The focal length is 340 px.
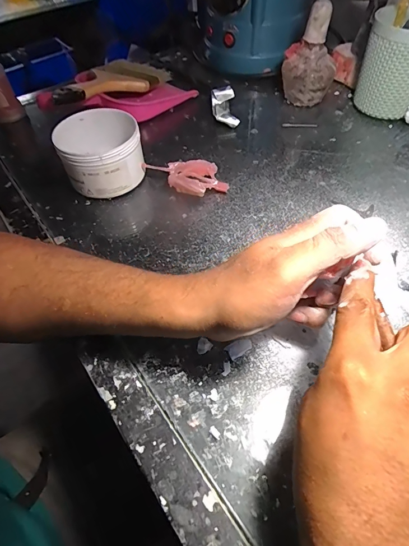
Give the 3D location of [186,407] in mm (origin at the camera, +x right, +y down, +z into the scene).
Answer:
(-13, 100, 253)

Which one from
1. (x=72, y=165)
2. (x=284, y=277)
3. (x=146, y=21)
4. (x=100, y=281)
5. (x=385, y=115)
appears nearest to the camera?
(x=284, y=277)

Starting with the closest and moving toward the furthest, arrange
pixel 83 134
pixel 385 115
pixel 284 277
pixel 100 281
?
pixel 284 277 < pixel 100 281 < pixel 83 134 < pixel 385 115

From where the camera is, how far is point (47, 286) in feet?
0.787

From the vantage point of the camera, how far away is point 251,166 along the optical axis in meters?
0.418

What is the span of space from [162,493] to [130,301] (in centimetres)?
12.7

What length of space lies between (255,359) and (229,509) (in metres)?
0.102

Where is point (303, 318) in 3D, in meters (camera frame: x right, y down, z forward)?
(0.072, 0.033, 0.248)

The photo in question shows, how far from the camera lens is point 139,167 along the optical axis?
0.392m

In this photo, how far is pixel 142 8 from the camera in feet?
2.709

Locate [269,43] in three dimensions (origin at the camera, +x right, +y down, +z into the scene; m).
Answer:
(0.102, -0.358, 0.531)

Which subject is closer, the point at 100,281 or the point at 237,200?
the point at 100,281

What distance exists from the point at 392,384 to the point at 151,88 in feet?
1.722

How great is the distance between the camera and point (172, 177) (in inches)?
15.19

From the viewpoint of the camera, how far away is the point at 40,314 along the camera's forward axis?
0.245 meters

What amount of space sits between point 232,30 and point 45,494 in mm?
684

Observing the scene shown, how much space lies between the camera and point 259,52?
20.97 inches

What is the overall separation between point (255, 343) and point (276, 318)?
0.266 feet

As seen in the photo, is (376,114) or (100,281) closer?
(100,281)

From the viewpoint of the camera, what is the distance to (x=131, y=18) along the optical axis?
0.842m

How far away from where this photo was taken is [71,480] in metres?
0.456

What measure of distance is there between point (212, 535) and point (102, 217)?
30.4 cm

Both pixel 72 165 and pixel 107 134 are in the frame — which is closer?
pixel 72 165
